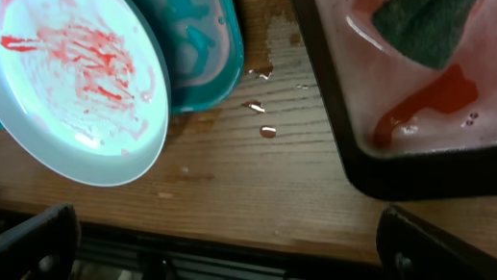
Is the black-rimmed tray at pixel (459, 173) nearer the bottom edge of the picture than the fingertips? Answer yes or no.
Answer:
No.
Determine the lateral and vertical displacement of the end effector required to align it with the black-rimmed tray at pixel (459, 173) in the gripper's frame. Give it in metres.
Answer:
Move 0.14 metres right and 0.04 metres down.
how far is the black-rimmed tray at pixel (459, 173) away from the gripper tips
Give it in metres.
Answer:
Around 0.16 metres, I'd say.
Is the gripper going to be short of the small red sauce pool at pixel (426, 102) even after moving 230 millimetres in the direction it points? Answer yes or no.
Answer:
No
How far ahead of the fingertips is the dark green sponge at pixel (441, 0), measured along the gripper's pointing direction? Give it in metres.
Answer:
Close to 0.07 metres.
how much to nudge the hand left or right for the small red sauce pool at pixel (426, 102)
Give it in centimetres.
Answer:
Looks like 12 centimetres right.
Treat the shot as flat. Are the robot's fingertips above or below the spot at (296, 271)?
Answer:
The robot's fingertips appear above the spot at (296, 271) in the shot.
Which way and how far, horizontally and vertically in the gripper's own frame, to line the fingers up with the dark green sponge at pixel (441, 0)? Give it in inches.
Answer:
Go 4 inches right and 2 inches up.
